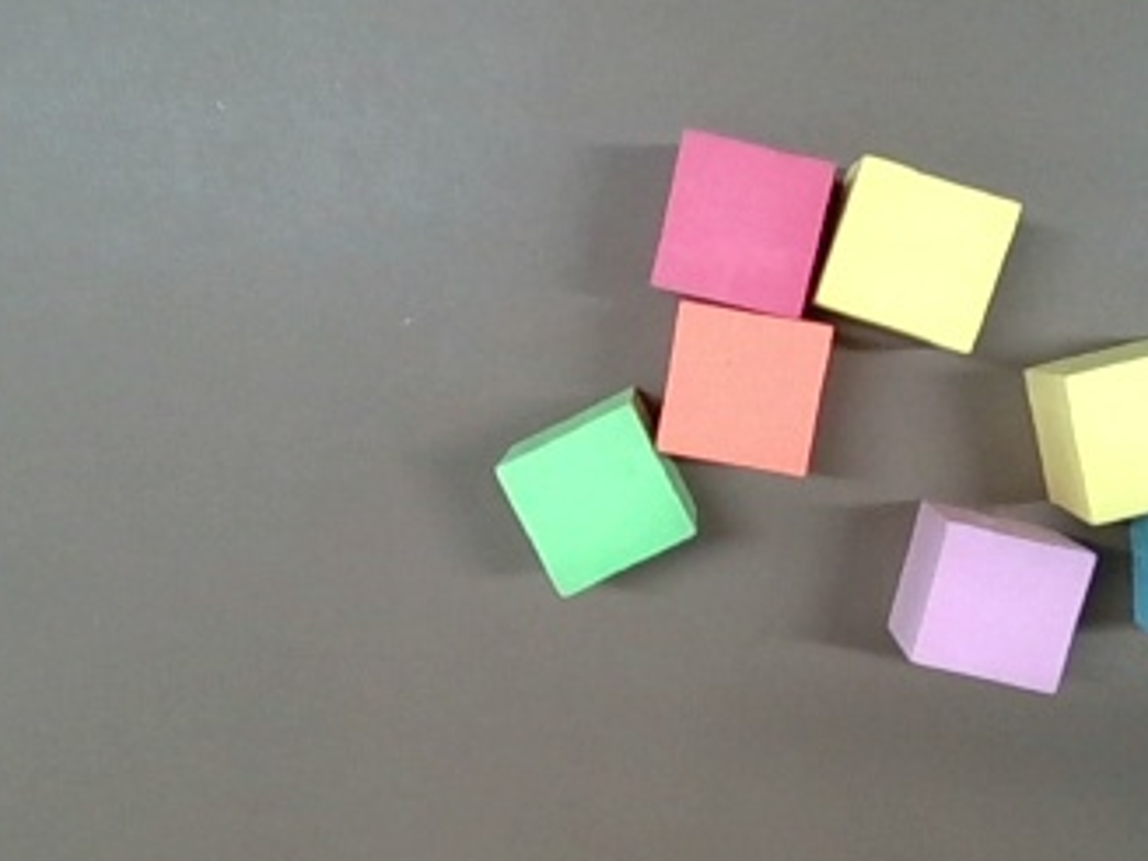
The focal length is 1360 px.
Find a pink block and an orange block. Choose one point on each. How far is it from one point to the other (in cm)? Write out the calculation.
Pink block: pixel (992, 589), depth ≈ 53.7 cm
Orange block: pixel (743, 390), depth ≈ 52.7 cm
Gap across the image ≈ 12.6 cm
Depth gap = 53.7 − 52.7 = 1.0 cm
Straight-line distance = √(gap across the image² + depth gap²) = √(12.6² + 1.0²) = 12.6 cm
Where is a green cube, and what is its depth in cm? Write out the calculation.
Position in the image: (596, 495)
Opposite edges: (525, 530), (665, 459)
Apparent span = √((665 − 525)² + (530 − 459)²) = 157 px
Physical span ≈ 6.3 cm
Depth = focal length × physical span / apparent span = 1360 × 6.3 / 157 = 54.6 cm
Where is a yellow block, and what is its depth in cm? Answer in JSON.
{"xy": [1132, 418], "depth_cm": 52.1}
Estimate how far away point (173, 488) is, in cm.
60.4
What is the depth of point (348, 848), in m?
0.632
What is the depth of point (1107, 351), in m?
0.567
